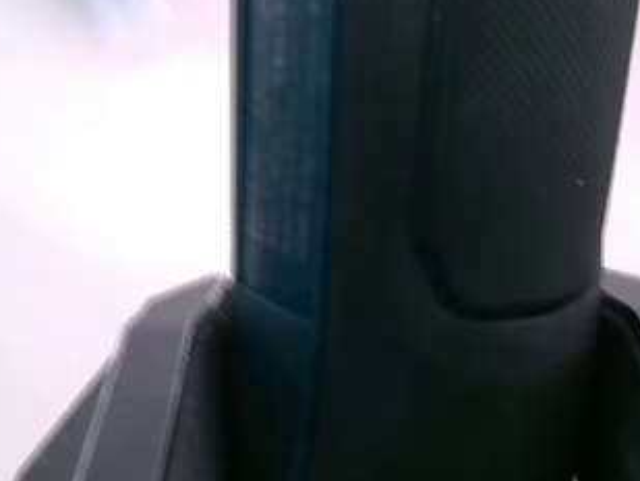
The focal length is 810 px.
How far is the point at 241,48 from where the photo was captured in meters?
0.072

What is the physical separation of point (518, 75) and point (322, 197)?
1.8cm

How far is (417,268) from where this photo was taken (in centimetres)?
6.6

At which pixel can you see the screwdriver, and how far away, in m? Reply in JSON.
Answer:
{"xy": [435, 171], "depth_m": 0.063}

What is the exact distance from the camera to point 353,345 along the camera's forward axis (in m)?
0.069

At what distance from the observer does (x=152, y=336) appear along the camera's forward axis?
0.076 metres

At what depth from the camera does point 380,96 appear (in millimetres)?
63

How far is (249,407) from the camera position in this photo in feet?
0.256

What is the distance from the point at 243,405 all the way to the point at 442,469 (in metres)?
0.020

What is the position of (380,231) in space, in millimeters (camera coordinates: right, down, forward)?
(5, -1, 65)

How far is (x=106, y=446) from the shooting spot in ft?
0.208

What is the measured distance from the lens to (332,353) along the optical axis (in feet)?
0.228

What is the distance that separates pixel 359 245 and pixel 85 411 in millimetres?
26

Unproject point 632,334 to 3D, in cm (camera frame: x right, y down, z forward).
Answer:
(2.9, 0.9, 7.4)

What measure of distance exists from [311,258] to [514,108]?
20 mm
